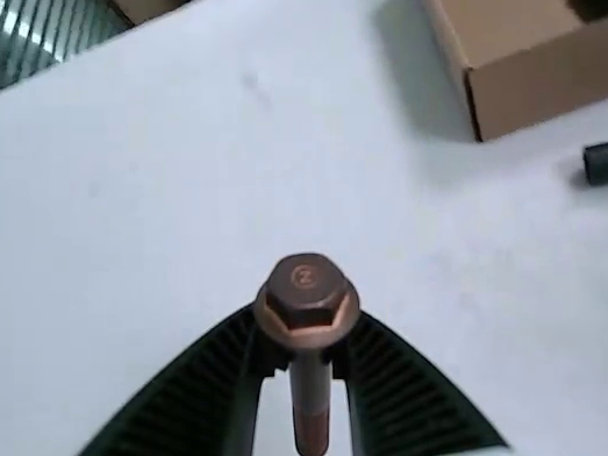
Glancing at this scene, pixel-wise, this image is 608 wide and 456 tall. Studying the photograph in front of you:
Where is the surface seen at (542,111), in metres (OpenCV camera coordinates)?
(0.117, -0.057, 0.254)

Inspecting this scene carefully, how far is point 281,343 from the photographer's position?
0.12 metres

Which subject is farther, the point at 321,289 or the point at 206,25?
the point at 206,25

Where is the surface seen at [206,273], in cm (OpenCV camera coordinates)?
(-5.5, 2.6, 29.7)

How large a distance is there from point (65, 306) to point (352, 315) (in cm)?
26.3

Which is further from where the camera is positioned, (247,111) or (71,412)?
(247,111)

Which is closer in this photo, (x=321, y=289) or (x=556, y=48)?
(x=321, y=289)

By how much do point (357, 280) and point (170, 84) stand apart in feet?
0.76

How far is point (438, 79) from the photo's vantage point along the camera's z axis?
0.30 metres

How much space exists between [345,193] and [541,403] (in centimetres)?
14.1

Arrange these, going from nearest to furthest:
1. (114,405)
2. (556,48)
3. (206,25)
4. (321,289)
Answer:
1. (321,289)
2. (556,48)
3. (114,405)
4. (206,25)

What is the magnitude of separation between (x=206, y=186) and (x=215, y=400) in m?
0.25

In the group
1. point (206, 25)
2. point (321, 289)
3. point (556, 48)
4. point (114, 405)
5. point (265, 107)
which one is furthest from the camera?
point (206, 25)

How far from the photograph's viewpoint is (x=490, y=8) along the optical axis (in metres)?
0.31

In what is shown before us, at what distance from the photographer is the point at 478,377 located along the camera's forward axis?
21.3cm

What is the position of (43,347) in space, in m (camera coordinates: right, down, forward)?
(-0.153, 0.070, 0.318)

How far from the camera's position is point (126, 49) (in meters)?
0.45

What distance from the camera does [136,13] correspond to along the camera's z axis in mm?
1036

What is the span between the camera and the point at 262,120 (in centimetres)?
34.3

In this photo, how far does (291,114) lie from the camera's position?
0.34m

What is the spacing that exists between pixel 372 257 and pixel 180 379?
16.9 centimetres

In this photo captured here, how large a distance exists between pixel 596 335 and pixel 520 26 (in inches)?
7.14

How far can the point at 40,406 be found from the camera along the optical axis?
0.971ft
